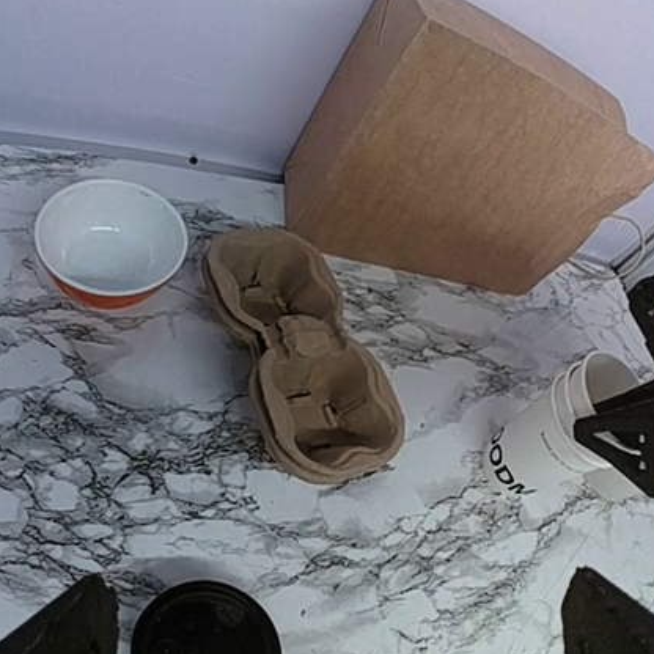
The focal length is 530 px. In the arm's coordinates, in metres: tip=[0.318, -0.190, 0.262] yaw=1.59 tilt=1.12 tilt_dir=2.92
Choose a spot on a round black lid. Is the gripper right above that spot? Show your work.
Round black lid: at (203, 637)
Going straight down, the gripper lands at: (165, 641)
Gap right in the image ≈ 0.024 m
Gap up in the image ≈ 0.006 m
Image right, in the arm's axes = (cos(yaw), sin(yaw)) = (cos(1.59), sin(1.59)) = (-0.019, 1.000)
Image up, in the arm's axes = (-sin(yaw), cos(yaw)) = (-1.000, -0.019)
Move = gap right · image right + gap up · image up = 0.024 · (-0.019, 1.000) + 0.006 · (-1.000, -0.019) = (-0.006, 0.024) m
Goal = tip + move = (0.318, -0.190) + (-0.006, 0.024) = (0.312, -0.166) m
Length of the move = √((-0.006)² + 0.024²) = 0.025 m
Lined up (within 0.02 m)? 0.025 ≥ 0.02, so no
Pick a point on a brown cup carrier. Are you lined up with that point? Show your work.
Brown cup carrier: at (321, 393)
Going straight down, the gripper lands at: (165, 641)
Gap right in the image ≈ 0.101 m
Gap up in the image ≈ 0.196 m
Image right, in the arm's axes = (cos(yaw), sin(yaw)) = (cos(1.59), sin(1.59)) = (-0.019, 1.000)
Image up, in the arm's axes = (-sin(yaw), cos(yaw)) = (-1.000, -0.019)
Move = gap right · image right + gap up · image up = 0.101 · (-0.019, 1.000) + 0.196 · (-1.000, -0.019) = (-0.198, 0.097) m
Goal = tip + move = (0.318, -0.190) + (-0.198, 0.097) = (0.120, -0.093) m
Length of the move = √((-0.198)² + 0.097²) = 0.220 m
Lined up (within 0.02 m)? 0.220 ≥ 0.02, so no
